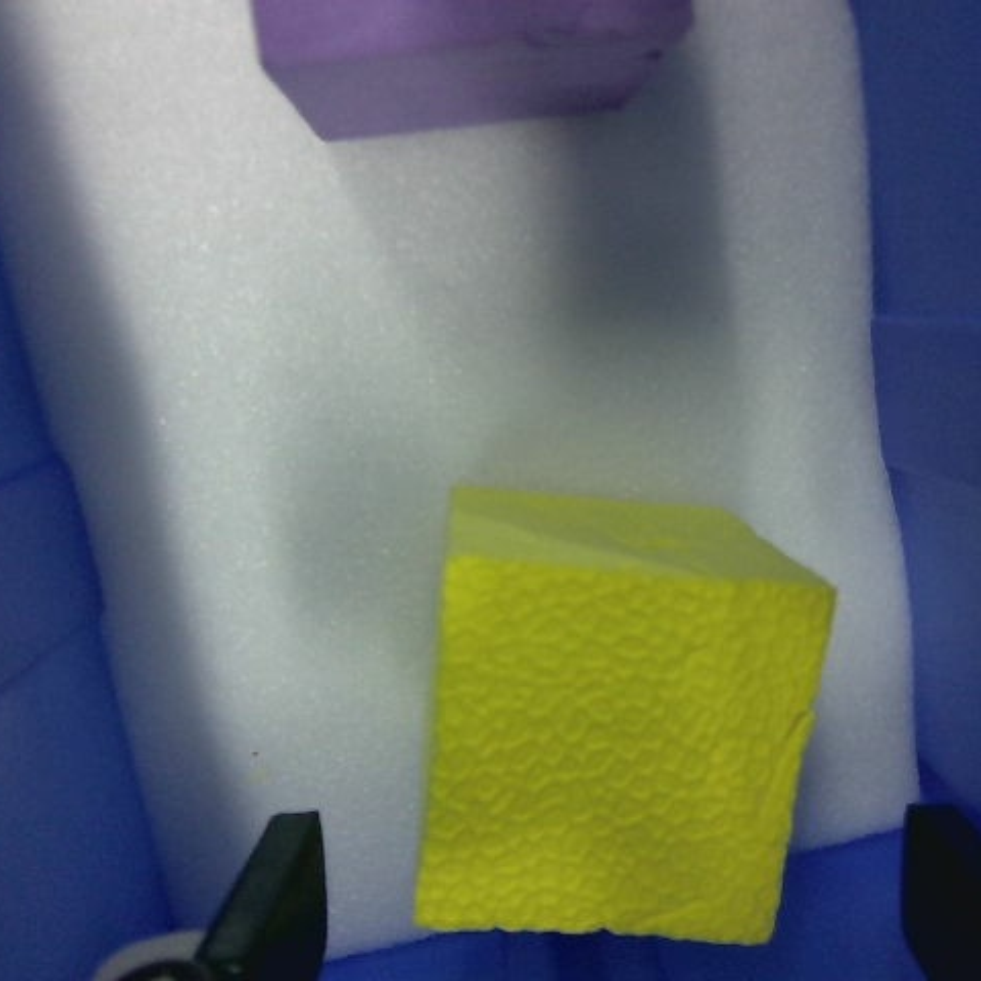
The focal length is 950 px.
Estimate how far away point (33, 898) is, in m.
0.16
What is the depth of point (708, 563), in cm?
15.4
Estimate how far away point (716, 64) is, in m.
0.19
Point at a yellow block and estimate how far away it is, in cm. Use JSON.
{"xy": [618, 736], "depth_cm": 14.6}
